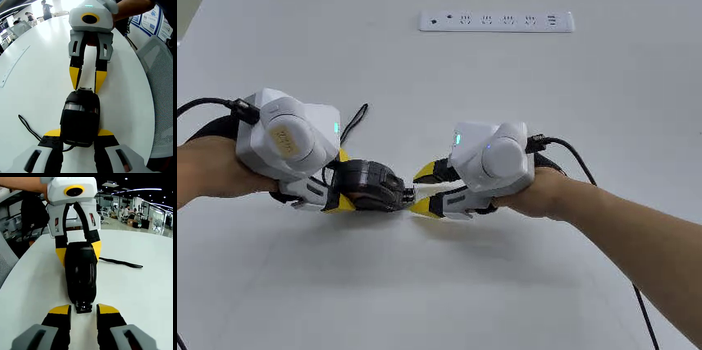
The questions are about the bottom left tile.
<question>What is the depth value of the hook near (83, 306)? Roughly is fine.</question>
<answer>12 cm</answer>
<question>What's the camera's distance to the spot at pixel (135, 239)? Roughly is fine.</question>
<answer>39 cm</answer>
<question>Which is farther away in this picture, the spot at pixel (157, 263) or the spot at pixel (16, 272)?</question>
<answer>the spot at pixel (157, 263)</answer>
